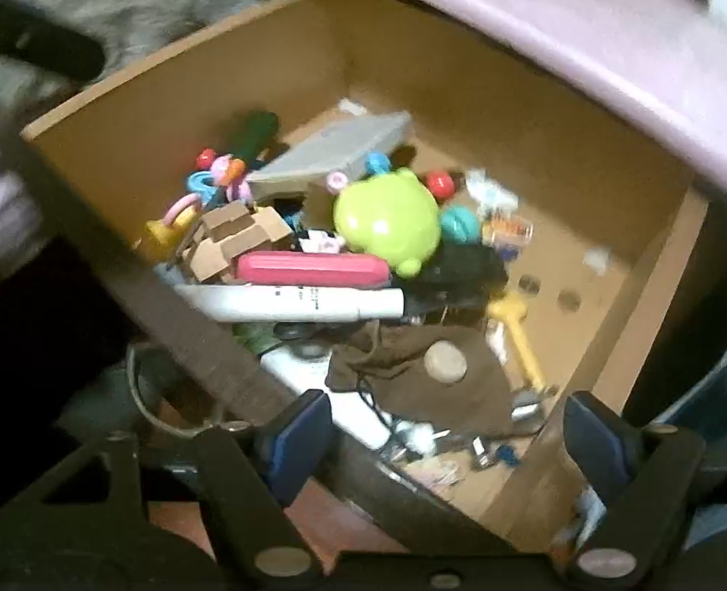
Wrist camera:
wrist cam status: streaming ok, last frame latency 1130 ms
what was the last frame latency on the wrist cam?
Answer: 1130 ms
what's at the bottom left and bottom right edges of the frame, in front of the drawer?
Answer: Those are the dark fingers of the gripper.
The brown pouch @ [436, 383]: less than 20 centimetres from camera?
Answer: No.
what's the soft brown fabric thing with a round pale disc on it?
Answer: It looks like a small cloth pouch.
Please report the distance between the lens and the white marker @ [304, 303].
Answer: 29.3 centimetres.
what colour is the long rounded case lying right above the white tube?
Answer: Pinkish red
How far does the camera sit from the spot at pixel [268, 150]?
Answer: 43.2 centimetres.
